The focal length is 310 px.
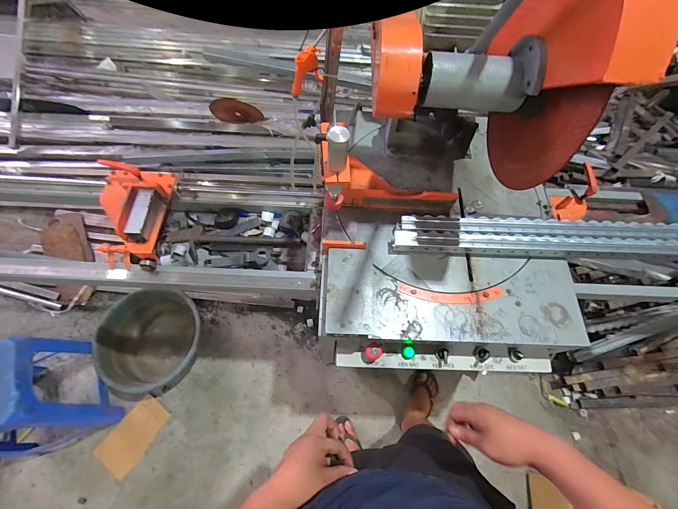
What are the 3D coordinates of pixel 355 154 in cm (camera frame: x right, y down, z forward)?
(5.0, -29.9, 91.6)

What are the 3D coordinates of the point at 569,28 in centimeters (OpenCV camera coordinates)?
(34.5, -33.9, 46.1)

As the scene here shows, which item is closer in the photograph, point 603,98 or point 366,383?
point 603,98

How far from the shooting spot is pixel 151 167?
5.250 ft

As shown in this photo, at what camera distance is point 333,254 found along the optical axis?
2.424 feet

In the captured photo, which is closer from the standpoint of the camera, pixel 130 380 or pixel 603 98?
pixel 603 98

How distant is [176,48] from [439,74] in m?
2.217

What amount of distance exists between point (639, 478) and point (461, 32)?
169.6 cm

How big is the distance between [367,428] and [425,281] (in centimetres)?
79.2

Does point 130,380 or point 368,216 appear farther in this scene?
point 130,380

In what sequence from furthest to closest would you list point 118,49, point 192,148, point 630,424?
point 118,49 → point 192,148 → point 630,424

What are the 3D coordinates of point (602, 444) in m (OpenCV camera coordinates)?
(1.044, 0.751, 1.216)

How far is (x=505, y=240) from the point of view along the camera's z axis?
0.752 meters

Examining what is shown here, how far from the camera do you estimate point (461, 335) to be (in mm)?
693

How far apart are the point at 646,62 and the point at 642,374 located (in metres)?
1.430

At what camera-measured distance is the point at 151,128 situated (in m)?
1.709

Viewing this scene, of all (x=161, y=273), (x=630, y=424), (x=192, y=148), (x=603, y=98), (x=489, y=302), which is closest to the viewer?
(x=603, y=98)

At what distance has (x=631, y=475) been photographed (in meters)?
1.179

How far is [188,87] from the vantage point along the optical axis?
1.883 m

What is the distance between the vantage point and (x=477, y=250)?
29.57 inches

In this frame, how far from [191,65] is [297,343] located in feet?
6.261

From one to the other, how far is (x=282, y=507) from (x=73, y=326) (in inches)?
57.76

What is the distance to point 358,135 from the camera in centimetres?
95.6
